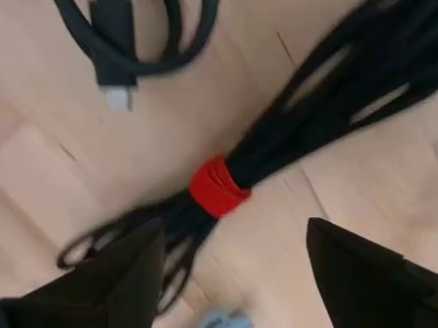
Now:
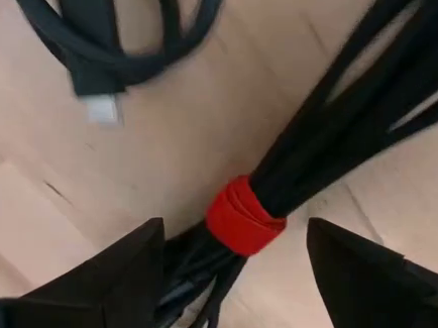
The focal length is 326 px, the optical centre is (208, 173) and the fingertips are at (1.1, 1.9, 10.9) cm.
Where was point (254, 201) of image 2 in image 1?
[228, 177]
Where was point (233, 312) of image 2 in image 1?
[206, 264]
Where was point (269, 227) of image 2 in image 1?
[238, 196]
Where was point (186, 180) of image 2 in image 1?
[176, 153]
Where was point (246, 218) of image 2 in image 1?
[221, 189]
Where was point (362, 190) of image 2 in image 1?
[313, 171]
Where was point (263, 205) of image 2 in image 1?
[234, 180]
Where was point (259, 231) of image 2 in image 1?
[230, 199]
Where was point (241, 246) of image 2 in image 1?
[215, 210]
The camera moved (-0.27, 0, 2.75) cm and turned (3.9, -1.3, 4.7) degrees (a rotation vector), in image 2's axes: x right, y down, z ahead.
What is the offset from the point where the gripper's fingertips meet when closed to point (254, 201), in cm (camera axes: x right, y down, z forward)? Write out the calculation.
In image 1: (228, 177)
Lens distortion: small
Corrected for the turn = (228, 177) rotated by (-3.9, 1.3, -4.7) degrees = (237, 197)
Shift in x = 237 - 254 = -17 px
Pixels from centre = 237 - 208 = 29 px
Depth = (focal length * move right - pixels from centre * move ahead) / shift = (326 * (-0.27) - 29 * 2.75) / (-17) = (-88.02 - 79.75) / (-17) = -167.77 / (-17) = 9.9 cm
Right of the camera = (x - centre x) * depth / focal length = (254 - 208) * 9.9 / 326 = 1.4 cm
Down from the camera = (y - centre y) * depth / focal length = (201 - 173) * 9.9 / 326 = 0.9 cm
From the fingertips = (right, down, depth) - fingertips = (1.4, 0.9, 9.9) - (1.1, 1.9, 10.9) = (0.3, -1.0, -1.0) cm
Would closing now pinch that exact spot? maybe
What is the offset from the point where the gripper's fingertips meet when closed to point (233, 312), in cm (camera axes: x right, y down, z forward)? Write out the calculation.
In image 1: (206, 264)
Lens distortion: small
Corrected for the turn = (206, 264) rotated by (-3.9, 1.3, -4.7) degrees = (222, 288)
Shift in y = 288 - 312 = -24 px
Pixels from centre = 288 - 173 = 115 px
Depth = (focal length * move down - pixels from centre * move ahead) / shift = (326 * 0 - 115 * 2.75) / (-24) = (0 - 316.25) / (-24) = -316.25 / (-24) = 13.2 cm
Right of the camera = (x - centre x) * depth / focal length = (233 - 208) * 13.2 / 326 = 1.0 cm
Down from the camera = (y - centre y) * depth / focal length = (312 - 173) * 13.2 / 326 = 5.6 cm
From the fingertips = (right, down, depth) - fingertips = (1.0, 5.6, 13.2) - (1.1, 1.9, 10.9) = (-0.1, 3.7, 2.3) cm
Would closing now pinch that exact spot? no
